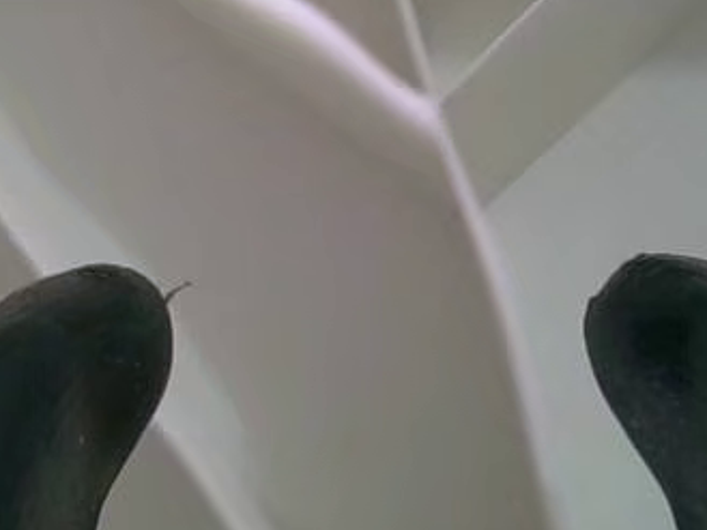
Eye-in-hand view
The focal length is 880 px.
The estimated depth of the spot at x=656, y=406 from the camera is 90 millimetres.
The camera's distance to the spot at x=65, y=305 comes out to 83 millimetres.
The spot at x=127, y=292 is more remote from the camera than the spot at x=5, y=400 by 29 millimetres.
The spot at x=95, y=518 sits 86 millimetres from the camera.
